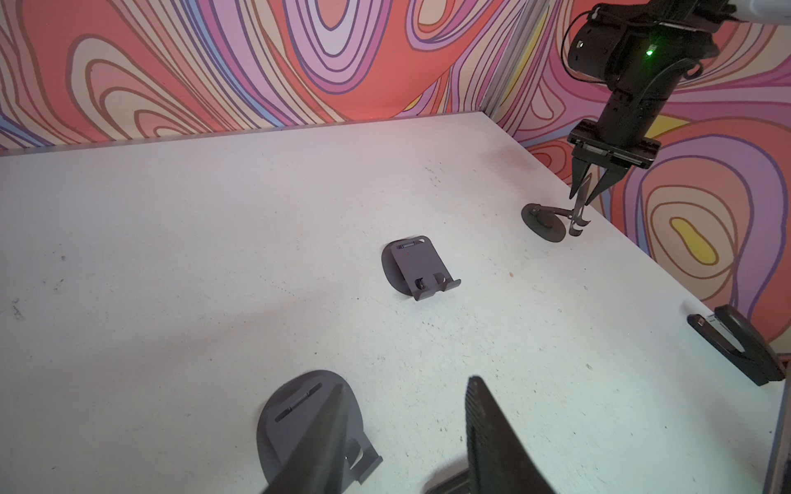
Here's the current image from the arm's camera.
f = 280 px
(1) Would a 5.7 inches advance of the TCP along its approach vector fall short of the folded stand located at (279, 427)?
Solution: No.
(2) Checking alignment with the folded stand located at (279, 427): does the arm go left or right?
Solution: left
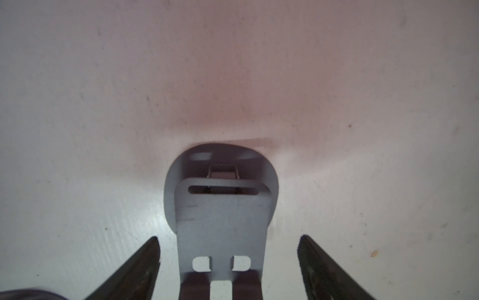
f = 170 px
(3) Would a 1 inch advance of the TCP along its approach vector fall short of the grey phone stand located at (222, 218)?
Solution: No.
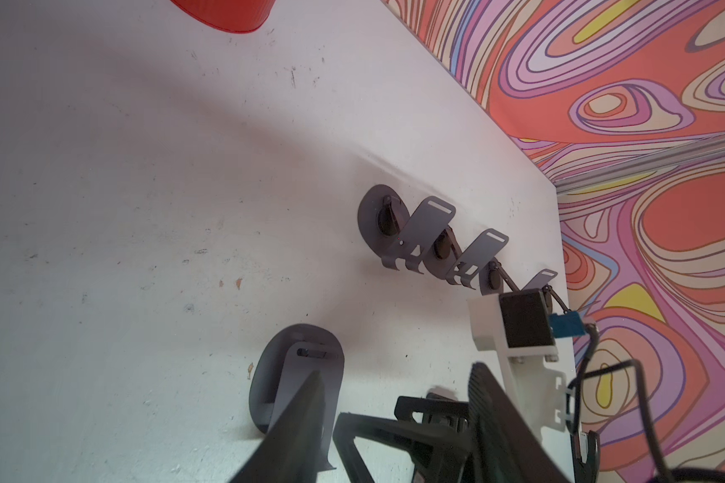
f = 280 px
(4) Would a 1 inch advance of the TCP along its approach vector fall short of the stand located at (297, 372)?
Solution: Yes.
